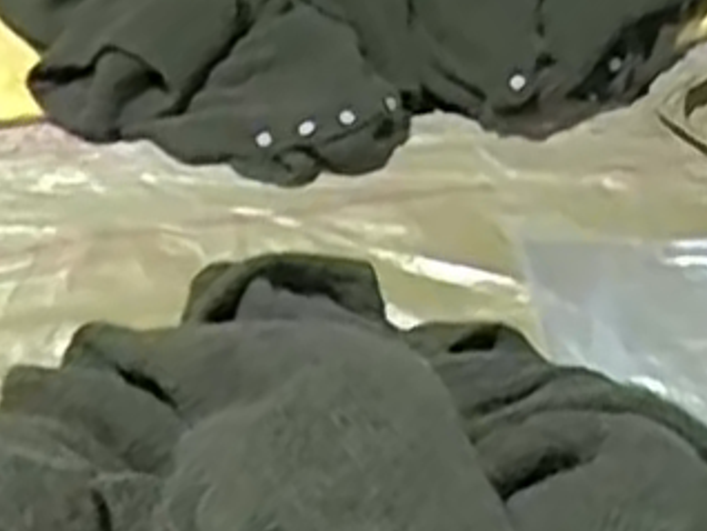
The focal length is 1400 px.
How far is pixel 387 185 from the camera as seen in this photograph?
1335 millimetres

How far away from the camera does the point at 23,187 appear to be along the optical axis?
136.7 centimetres

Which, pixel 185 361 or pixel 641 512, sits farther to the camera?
pixel 185 361

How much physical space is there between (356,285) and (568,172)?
0.36 meters

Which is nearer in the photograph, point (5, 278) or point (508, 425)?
point (508, 425)

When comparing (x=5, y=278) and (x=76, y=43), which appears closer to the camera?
(x=5, y=278)

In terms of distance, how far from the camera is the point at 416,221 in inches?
51.77

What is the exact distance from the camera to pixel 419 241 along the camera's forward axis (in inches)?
51.30

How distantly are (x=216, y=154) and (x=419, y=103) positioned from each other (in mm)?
218

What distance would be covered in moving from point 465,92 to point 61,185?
1.344 feet

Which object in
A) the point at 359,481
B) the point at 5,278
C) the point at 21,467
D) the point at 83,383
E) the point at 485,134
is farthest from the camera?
the point at 485,134

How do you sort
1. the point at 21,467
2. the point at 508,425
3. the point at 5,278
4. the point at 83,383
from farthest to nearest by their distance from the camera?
the point at 5,278, the point at 83,383, the point at 508,425, the point at 21,467

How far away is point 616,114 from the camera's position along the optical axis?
4.698 ft

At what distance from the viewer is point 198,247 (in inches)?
51.79

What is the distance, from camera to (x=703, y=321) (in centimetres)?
122.3

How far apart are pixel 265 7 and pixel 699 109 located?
462mm

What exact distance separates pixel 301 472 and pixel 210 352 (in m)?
0.17

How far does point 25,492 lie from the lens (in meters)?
0.71

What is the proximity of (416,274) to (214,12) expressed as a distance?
37.5 cm

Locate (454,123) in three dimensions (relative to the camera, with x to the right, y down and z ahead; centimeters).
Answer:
(10.3, -14.5, 142.4)

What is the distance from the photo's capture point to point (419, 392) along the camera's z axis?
866 mm

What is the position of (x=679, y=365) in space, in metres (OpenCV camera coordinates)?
(0.279, 0.086, 1.195)

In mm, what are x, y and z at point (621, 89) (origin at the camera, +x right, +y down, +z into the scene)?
(278, -182, 1442)
